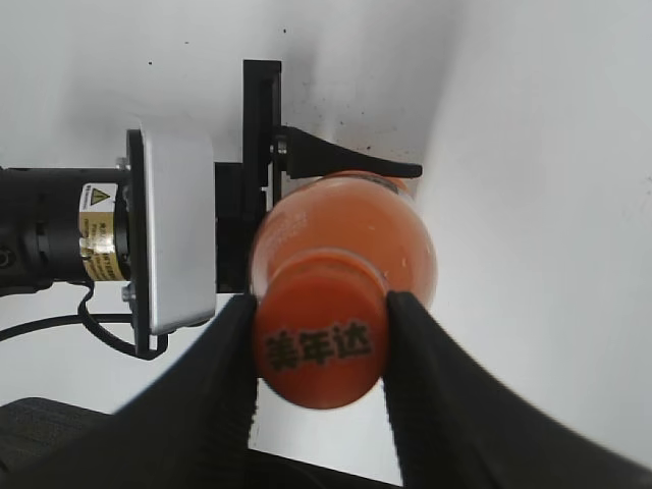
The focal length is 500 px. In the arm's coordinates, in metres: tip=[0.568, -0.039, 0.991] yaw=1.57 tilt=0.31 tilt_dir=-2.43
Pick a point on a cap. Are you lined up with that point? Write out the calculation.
Cap: pixel (321, 341)
Spot straight below the gripper: (323, 330)
Gap right in the image: about 0.004 m
Gap up in the image: about 0.007 m (measured parallel to the ground, though from here the point appears below the landing spot)
Image right, in the arm's axes = (cos(yaw), sin(yaw)) = (cos(1.57), sin(1.57)) = (0.001, 1.000)
Image up, in the arm's axes = (-sin(yaw), cos(yaw)) = (-1.000, 0.001)
Move = gap right * image right + gap up * image up = 0.004 * (0.001, 1.000) + 0.007 * (-1.000, 0.001) = (-0.007, 0.004) m
New position = tip + move = (0.568, -0.039) + (-0.007, 0.004) = (0.561, -0.035) m
Distance to move = sqrt((-0.007)^2 + 0.004^2) = 0.008 m
Lined up (within 0.02 m)? 0.008 < 0.02, so yes
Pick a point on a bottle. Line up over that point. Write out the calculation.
Bottle: pixel (397, 246)
Spot straight below the gripper: (323, 330)
Gap right in the image: about 0.017 m
Gap up in the image: about 0.017 m
Image right, in the arm's axes = (cos(yaw), sin(yaw)) = (cos(1.57), sin(1.57)) = (0.001, 1.000)
Image up, in the arm's axes = (-sin(yaw), cos(yaw)) = (-1.000, 0.001)
Move = gap right * image right + gap up * image up = 0.017 * (0.001, 1.000) + 0.017 * (-1.000, 0.001) = (-0.017, 0.017) m
New position = tip + move = (0.568, -0.039) + (-0.017, 0.017) = (0.551, -0.022) m
Distance to move = sqrt((-0.017)^2 + 0.017^2) = 0.024 m
Lined up before moving (within 0.02 m)? 0.024 >= 0.02, so no
